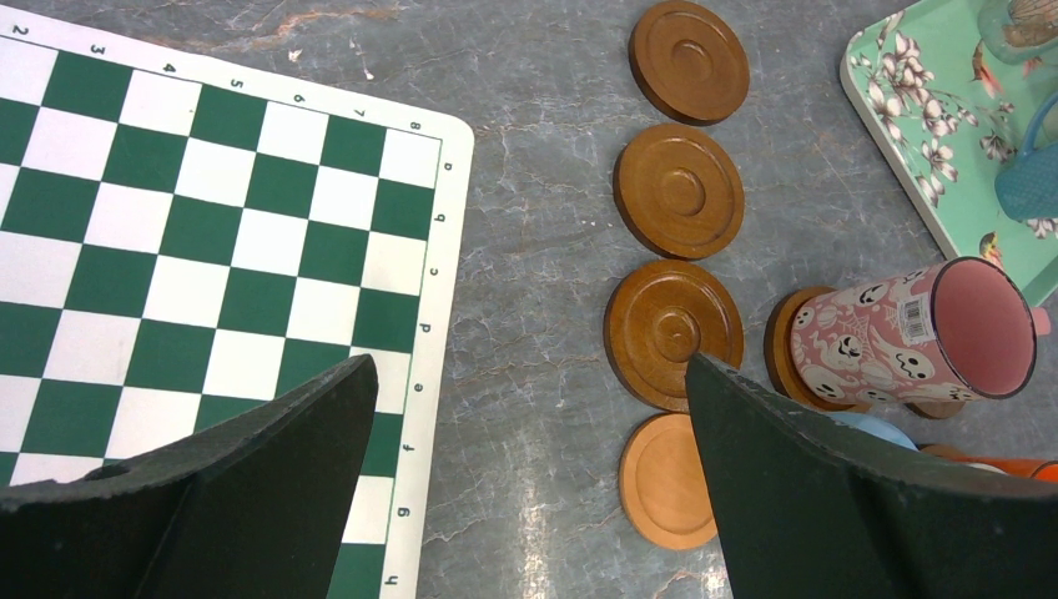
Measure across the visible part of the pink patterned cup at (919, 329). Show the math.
Physical span ≈ 8.2 cm
Edge pixels: (918, 270), (922, 401)
Span in pixels = √((922 - 918)² + (401 - 270)²) = 131 px
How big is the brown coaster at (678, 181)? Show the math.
Physical span ≈ 10.7 cm
Edge pixels: (629, 143), (728, 242)
Span in pixels = √((728 - 629)² + (242 - 143)²) = 140 px
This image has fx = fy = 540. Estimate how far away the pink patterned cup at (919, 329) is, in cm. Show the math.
Distance = focal length × physical span / span in pixels = 540 × 8.2 / 131 = 33.8 cm
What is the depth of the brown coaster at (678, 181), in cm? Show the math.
Distance = focal length × physical span / span in pixels = 540 × 10.7 / 140 = 41.3 cm
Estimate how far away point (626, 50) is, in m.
0.436
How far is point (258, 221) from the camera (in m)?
0.323
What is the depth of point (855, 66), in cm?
51.1
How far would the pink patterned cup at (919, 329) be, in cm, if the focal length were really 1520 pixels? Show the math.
Distance = focal length × physical span / span in pixels = 1520 × 8.2 / 131 = 95.1 cm
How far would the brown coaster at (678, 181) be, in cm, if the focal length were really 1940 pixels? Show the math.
Distance = focal length × physical span / span in pixels = 1940 × 10.7 / 140 = 148.3 cm
